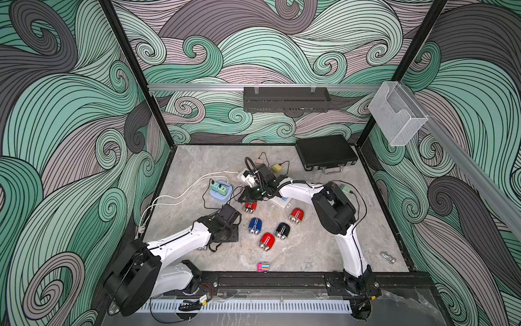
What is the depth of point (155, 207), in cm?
97.1
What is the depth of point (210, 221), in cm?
63.4
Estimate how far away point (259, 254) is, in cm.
82.8
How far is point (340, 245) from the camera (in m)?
0.613
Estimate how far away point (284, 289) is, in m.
0.743
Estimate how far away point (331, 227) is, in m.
0.559
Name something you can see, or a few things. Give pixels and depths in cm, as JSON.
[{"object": "pink striped small box", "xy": [261, 267], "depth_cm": 76.6}, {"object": "black shaver", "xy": [282, 231], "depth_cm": 85.5}, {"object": "red shaver front", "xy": [267, 241], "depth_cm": 82.9}]
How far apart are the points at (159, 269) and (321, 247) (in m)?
0.651
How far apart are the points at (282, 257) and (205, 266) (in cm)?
31.8
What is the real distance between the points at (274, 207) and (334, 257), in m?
0.327
